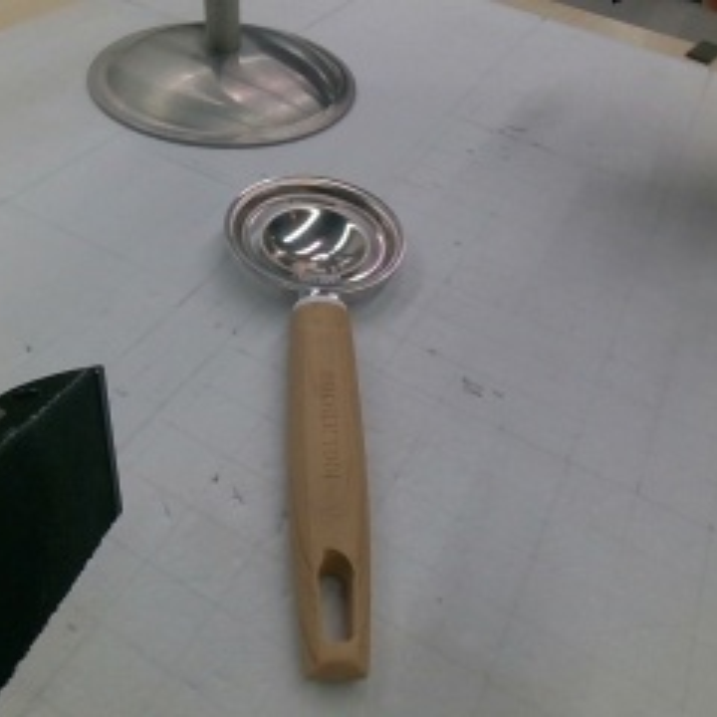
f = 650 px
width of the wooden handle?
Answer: Around 2 centimeters, I'd say.
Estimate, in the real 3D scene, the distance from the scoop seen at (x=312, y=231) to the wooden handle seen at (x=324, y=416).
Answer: 10 centimeters
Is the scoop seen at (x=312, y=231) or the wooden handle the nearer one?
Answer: Looks like the wooden handle.
